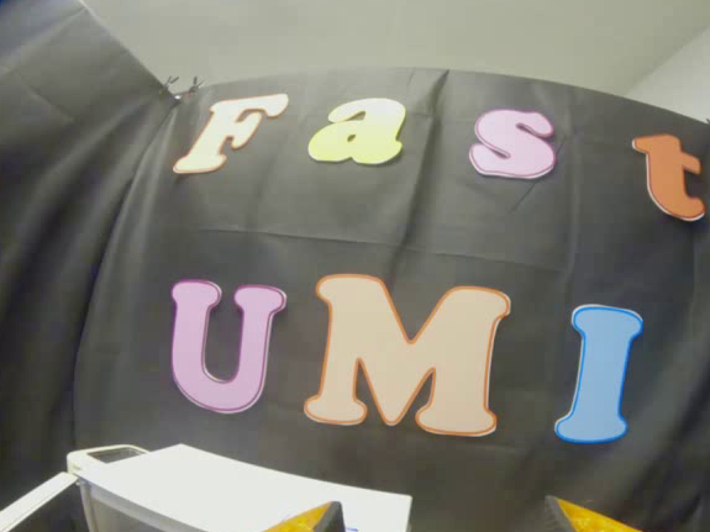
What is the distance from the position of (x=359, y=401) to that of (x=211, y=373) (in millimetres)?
335

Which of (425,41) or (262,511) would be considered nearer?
(262,511)

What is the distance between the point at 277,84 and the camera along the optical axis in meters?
1.090

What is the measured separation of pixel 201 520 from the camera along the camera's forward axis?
0.328m

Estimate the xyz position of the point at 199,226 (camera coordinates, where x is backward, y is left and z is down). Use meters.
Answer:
(-0.917, 0.383, -0.123)

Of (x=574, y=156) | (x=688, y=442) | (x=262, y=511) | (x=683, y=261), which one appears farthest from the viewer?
(x=574, y=156)

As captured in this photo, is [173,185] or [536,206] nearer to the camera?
[536,206]

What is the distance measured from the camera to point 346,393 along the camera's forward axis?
0.705 meters

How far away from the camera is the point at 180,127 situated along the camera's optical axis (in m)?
1.105

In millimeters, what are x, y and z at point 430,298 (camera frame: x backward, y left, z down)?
(-732, -141, 68)

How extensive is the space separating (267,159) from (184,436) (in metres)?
0.752

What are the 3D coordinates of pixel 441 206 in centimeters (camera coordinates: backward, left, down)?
(-79.8, -17.2, -14.2)

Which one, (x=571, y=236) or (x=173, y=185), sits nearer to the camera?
(x=571, y=236)

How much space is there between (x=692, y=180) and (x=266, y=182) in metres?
1.043

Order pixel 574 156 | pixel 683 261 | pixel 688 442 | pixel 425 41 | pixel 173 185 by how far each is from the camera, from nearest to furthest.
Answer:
pixel 688 442 → pixel 683 261 → pixel 574 156 → pixel 173 185 → pixel 425 41

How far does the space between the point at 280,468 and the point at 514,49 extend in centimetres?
224.3

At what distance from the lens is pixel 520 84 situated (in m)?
0.914

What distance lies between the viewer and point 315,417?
0.703m

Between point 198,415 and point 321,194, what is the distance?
23.82 inches

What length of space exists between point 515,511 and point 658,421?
1.205 feet

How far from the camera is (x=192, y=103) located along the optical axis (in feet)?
3.814

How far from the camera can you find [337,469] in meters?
0.665

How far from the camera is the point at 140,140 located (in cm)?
107.3
